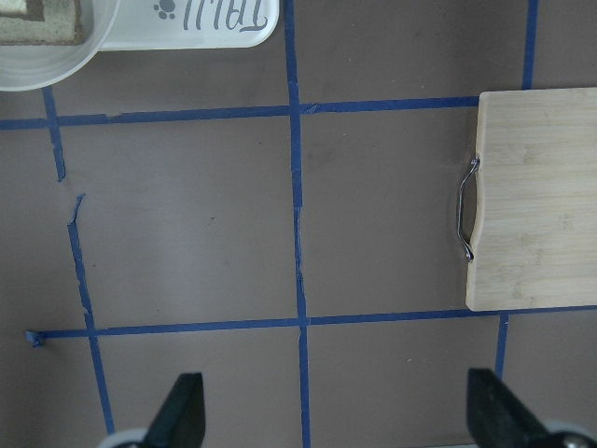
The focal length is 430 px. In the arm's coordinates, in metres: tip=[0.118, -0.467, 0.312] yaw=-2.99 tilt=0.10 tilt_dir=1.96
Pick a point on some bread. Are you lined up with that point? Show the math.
Bread: pixel (61, 28)
Spot straight below the gripper: (304, 216)
Offset right in the image ≈ -0.200 m
Offset up in the image ≈ 0.177 m
Image right, in the arm's axes = (cos(yaw), sin(yaw)) = (cos(-2.99), sin(-2.99)) = (-0.989, -0.151)
Image up, in the arm's axes = (-sin(yaw), cos(yaw)) = (0.151, -0.989)
Move = offset right · image right + offset up · image up = -0.200 · (-0.989, -0.151) + 0.177 · (0.151, -0.989) = (0.225, -0.145) m
Goal = tip + move = (0.118, -0.467) + (0.225, -0.145) = (0.343, -0.612) m
Length of the move = √(0.225² + (-0.145)²) = 0.268 m
Lined up (within 0.02 m)? 0.268 ≥ 0.02, so no
